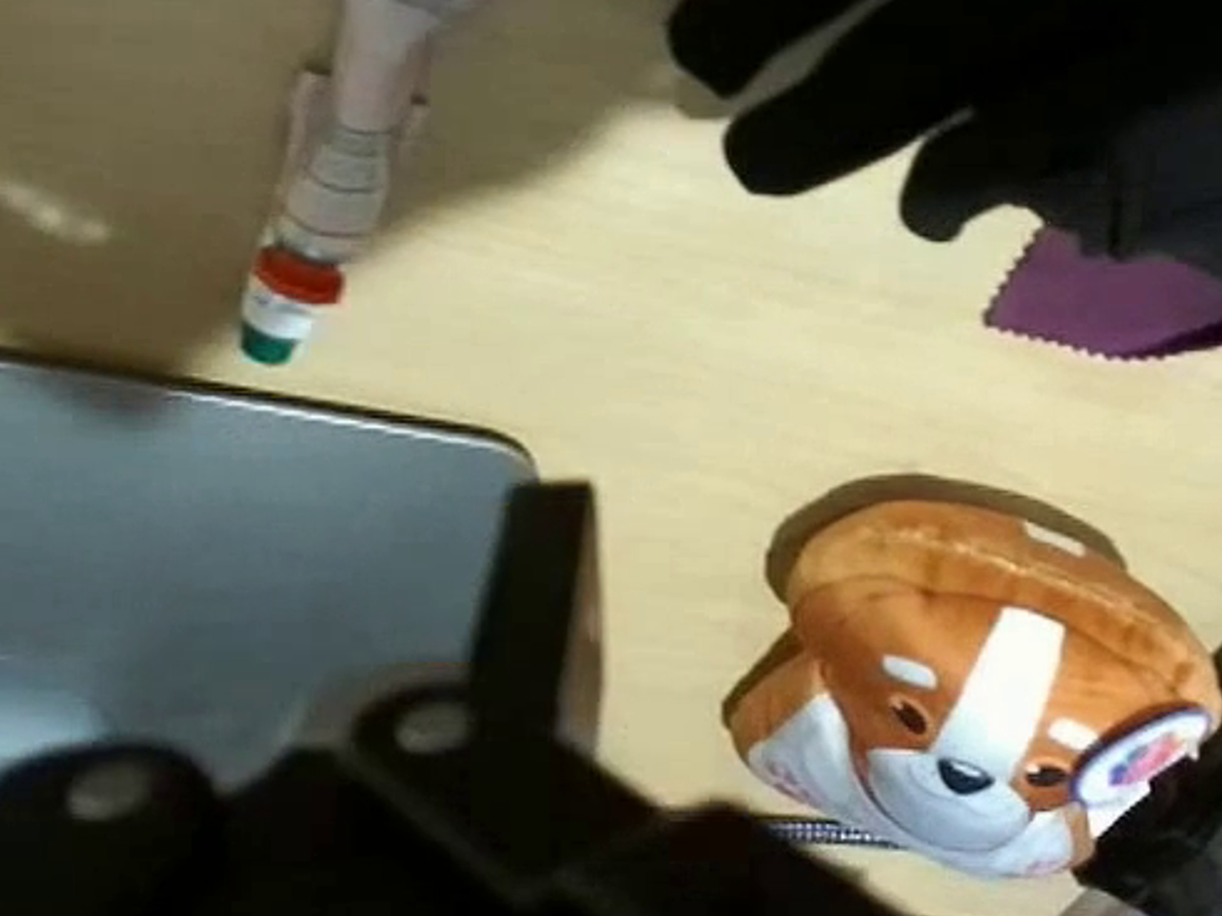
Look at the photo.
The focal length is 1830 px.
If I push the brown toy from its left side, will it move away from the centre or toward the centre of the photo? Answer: Away from the centre
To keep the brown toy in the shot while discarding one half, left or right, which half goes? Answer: Left
